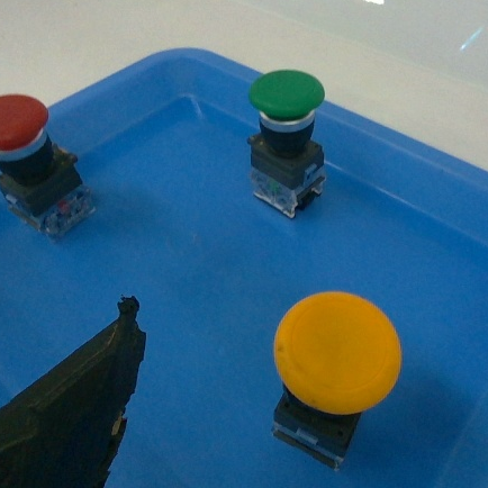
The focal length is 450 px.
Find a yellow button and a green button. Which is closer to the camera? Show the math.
Yellow button: at (336, 348), depth ≈ 13.2 cm
Green button: at (286, 95), depth ≈ 22.2 cm
Comparison: 13.2 < 22.2
Answer: yellow button
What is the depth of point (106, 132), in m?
0.319
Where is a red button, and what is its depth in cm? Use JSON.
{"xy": [3, 123], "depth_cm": 21.1}
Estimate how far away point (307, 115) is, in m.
0.225
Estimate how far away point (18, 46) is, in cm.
42.2
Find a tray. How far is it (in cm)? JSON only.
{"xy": [451, 246], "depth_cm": 25.4}
